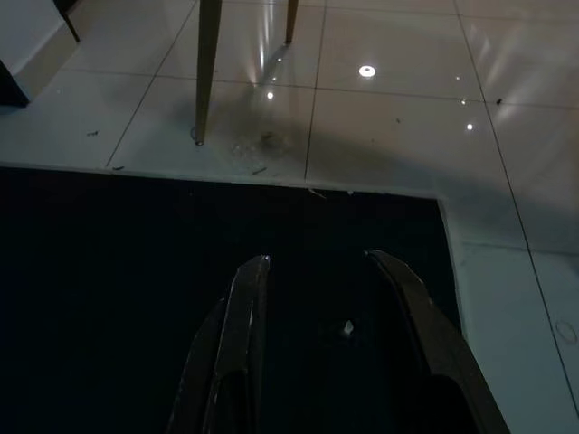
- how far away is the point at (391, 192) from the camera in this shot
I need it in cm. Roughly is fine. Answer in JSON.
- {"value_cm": 88}
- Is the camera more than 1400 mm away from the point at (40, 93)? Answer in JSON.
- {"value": false}
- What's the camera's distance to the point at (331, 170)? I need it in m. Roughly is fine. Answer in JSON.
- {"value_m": 0.92}
